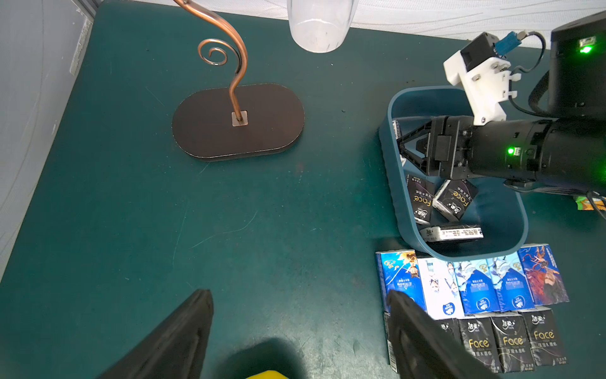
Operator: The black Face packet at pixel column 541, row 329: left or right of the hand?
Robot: That's right.
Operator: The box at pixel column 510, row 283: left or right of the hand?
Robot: That's right.
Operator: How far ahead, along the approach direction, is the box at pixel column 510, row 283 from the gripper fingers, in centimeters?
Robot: 14.4 centimeters from the fingertips.
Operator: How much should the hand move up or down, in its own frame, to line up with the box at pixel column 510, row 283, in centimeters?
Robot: You'd move 16.3 centimeters down.
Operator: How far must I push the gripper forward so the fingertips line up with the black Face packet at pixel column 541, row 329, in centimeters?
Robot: It's 11.2 centimeters.
